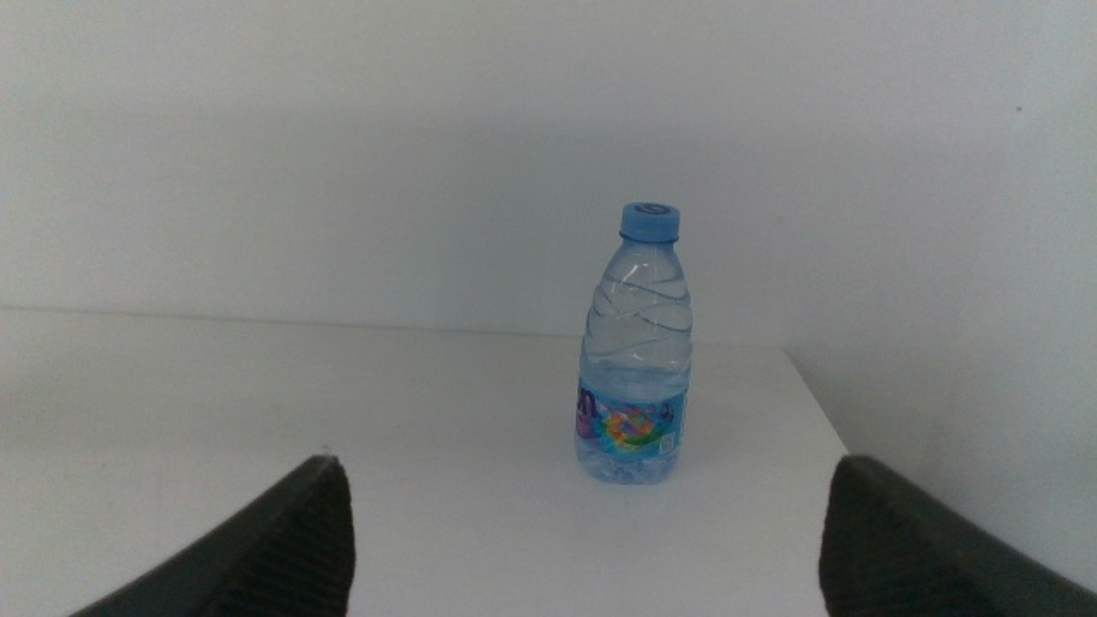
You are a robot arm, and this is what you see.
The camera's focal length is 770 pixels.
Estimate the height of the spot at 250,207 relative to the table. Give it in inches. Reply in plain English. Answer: Relative to the table, the height of the spot at 250,207 is 3.9 inches.
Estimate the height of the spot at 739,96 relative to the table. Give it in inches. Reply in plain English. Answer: Relative to the table, the height of the spot at 739,96 is 8.4 inches.
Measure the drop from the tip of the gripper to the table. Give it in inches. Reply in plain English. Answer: The tool tip's height over the table is 8.3 inches.
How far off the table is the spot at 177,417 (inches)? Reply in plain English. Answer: Relative to the table, the height of the spot at 177,417 is 0.0 inches.
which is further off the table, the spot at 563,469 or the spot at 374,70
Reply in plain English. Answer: The one that's higher is the spot at 374,70.
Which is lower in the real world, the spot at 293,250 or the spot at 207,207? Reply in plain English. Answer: The one that's lower is the spot at 293,250.
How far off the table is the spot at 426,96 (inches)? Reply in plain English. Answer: Relative to the table, the height of the spot at 426,96 is 7.7 inches.
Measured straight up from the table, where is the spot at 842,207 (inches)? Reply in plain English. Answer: The spot at 842,207 is 5.3 inches above the table.
